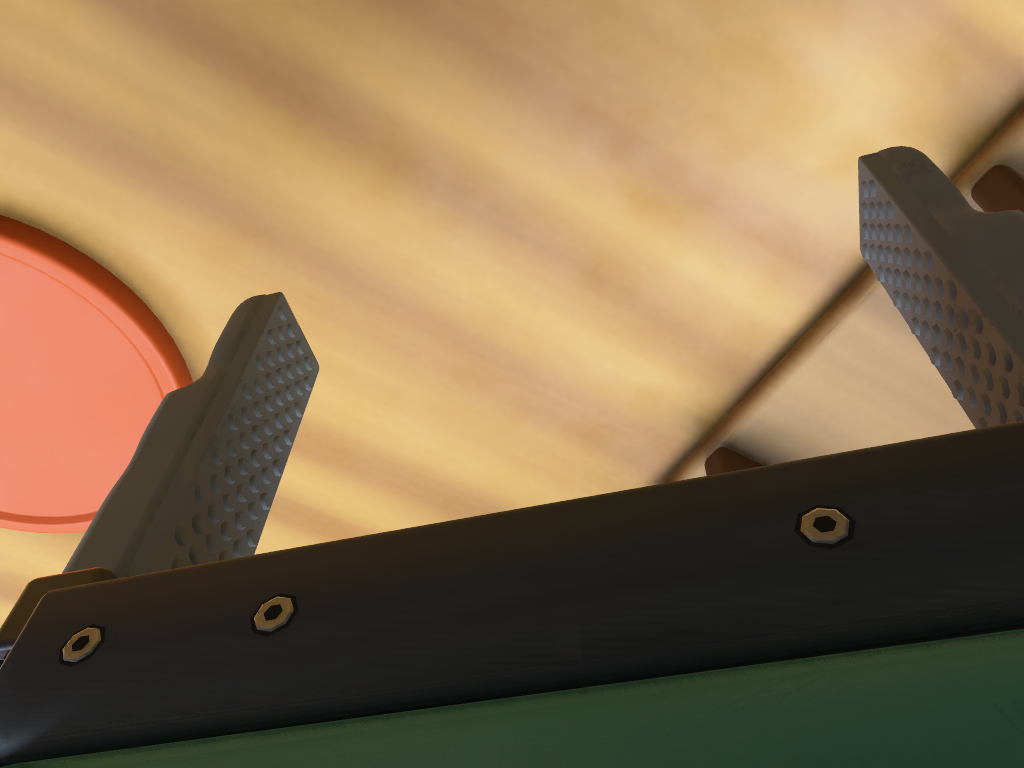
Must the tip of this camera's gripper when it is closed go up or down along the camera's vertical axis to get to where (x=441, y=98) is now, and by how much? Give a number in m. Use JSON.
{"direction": "up", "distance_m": 0.044}

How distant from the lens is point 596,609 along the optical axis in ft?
0.23

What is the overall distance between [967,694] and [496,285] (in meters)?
0.18

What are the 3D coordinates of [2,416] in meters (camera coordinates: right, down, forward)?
(-0.150, 0.010, 0.246)

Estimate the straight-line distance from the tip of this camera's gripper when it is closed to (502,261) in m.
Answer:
0.06

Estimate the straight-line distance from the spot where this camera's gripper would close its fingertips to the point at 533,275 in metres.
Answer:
0.06

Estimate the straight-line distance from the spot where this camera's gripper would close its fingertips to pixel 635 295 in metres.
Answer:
0.07

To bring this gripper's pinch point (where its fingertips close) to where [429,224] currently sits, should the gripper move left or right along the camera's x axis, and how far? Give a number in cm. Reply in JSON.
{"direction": "left", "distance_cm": 3.1}

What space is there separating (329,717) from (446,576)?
0.01m

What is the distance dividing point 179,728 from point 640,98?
0.541 ft

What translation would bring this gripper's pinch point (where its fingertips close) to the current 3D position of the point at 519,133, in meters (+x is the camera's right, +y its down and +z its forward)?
(-0.008, -0.037, 0.035)

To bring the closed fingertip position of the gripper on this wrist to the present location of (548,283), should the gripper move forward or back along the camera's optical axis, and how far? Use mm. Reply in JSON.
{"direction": "forward", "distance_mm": 60}

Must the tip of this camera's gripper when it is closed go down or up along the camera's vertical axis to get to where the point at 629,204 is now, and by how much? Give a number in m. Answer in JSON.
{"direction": "up", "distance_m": 0.023}

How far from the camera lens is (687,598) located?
0.07 meters

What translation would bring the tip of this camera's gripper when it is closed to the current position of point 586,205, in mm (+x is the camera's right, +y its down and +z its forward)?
(9, -23, 46)

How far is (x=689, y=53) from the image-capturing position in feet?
0.61

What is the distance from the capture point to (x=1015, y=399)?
0.10 metres

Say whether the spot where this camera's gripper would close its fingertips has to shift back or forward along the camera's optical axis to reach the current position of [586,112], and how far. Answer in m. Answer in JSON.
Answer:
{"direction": "forward", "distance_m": 0.032}

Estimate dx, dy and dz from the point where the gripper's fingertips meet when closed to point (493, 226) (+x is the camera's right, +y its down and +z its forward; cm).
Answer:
(-1.5, -1.8, 5.0)

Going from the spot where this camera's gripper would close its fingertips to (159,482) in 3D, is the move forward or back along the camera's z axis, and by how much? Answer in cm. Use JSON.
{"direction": "back", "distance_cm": 4.0}
